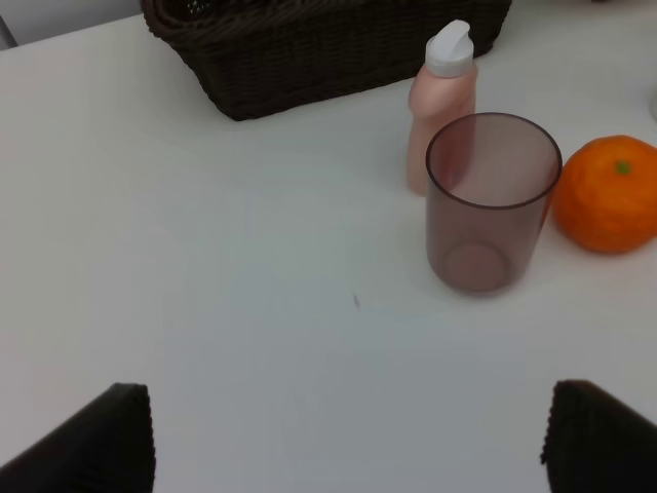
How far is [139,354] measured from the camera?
15.39 inches

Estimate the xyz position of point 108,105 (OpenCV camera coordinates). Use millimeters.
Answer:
(-183, -115, 525)

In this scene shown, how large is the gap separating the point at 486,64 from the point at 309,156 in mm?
176

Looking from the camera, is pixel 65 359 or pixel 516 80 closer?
pixel 65 359

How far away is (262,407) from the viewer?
1.203 ft

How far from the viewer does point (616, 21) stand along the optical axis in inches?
21.63

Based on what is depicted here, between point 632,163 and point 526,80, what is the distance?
15.4 cm

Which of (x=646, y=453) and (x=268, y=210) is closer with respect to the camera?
(x=646, y=453)

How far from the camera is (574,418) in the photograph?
0.104m

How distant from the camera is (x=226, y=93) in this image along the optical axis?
18.88 inches

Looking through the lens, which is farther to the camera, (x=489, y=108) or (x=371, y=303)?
(x=489, y=108)

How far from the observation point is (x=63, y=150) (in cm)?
49.7

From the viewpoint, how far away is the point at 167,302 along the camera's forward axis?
0.411 m

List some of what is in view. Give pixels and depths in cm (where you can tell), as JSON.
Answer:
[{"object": "cup", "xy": [493, 201]}, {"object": "orange", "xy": [608, 194], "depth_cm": 38.2}, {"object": "dark basket", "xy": [329, 52], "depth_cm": 47.7}, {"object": "pink bottle", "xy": [441, 103], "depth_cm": 38.8}]

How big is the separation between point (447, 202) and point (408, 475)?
148 mm

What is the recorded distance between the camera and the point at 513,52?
0.533 metres

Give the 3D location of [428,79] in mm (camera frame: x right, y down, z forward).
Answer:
(62, -101, 387)

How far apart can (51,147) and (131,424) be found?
453mm
